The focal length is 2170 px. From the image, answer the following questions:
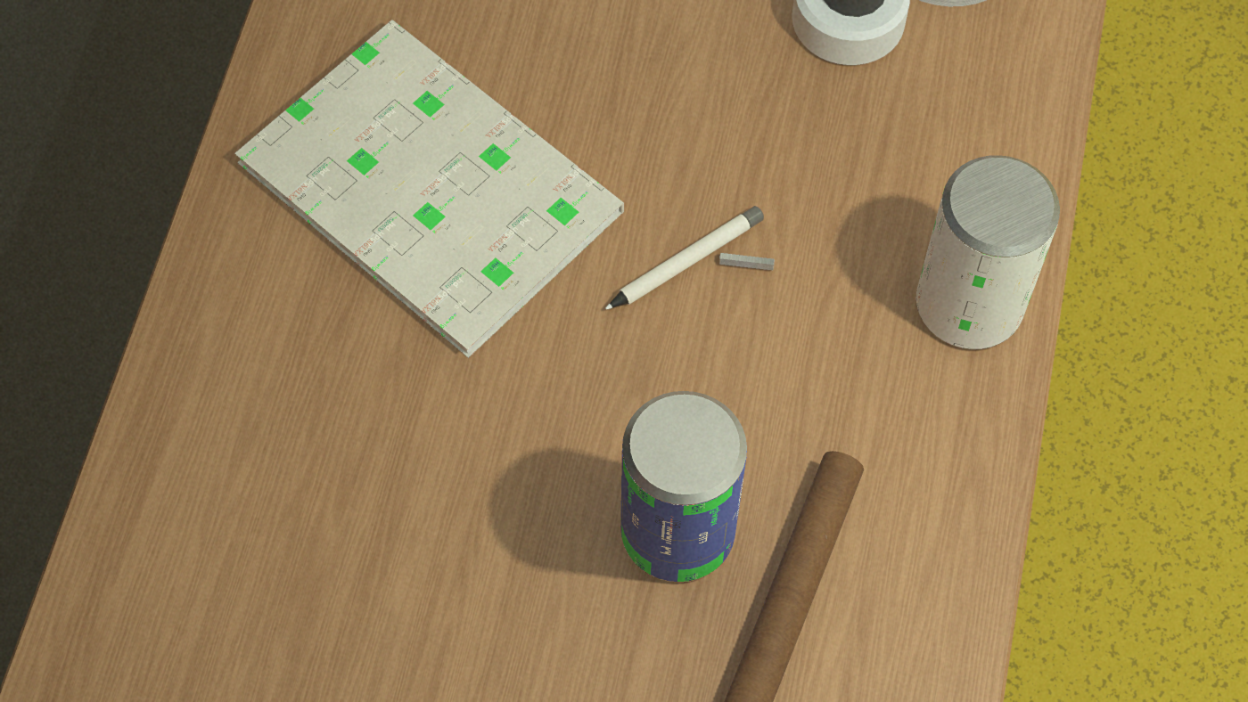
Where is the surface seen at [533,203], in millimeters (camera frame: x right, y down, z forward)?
(-56, -91, 1337)

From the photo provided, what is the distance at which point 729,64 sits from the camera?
1399mm

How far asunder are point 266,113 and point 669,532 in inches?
16.20

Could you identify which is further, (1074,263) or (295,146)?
(1074,263)

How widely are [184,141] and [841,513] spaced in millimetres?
882

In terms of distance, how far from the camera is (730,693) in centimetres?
118.9

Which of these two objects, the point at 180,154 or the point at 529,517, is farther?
the point at 180,154

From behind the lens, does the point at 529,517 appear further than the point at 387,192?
No

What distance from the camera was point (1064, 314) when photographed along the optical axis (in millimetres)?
2034

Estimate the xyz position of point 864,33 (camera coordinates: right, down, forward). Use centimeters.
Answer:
(15.2, -20.1, 137.0)

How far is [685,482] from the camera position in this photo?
113.4 cm

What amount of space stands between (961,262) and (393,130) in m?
0.373

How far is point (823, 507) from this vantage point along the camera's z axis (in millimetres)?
1233

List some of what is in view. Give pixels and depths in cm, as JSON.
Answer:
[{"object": "can", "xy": [986, 251], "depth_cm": 120.2}]

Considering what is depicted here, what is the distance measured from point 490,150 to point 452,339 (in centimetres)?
13.0

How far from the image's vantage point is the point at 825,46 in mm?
1385

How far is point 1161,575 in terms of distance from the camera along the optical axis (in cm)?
191.7

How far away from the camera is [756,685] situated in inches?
46.65
